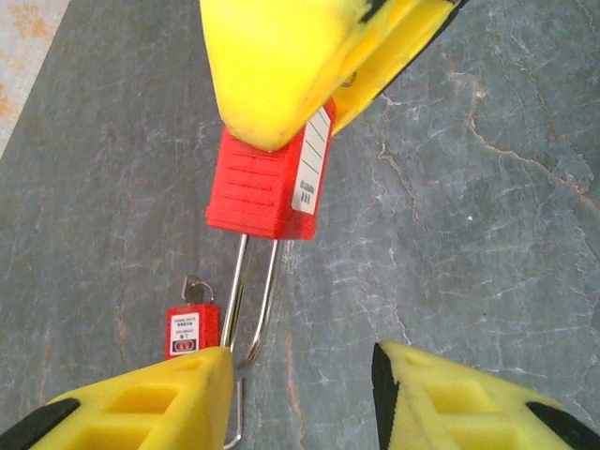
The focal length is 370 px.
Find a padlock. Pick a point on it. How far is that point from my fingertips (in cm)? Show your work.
Where the fingertips would meet: at (300, 362), depth ≈ 9.4 cm
Padlock: at (192, 323), depth ≈ 28.3 cm
Forward = object depth - fingertip depth = 28.3 - 9.4 = 18.9 cm
Right of the fingertips ≈ -8.0 cm
Down from the fingertips ≈ 4.1 cm
Total distance = √(forward² + right² + down²) = √(18.9² + (-8.0)² + 4.1²) = 20.9 cm
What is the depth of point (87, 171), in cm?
43.7
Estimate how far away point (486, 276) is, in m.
0.231
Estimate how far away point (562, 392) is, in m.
0.198
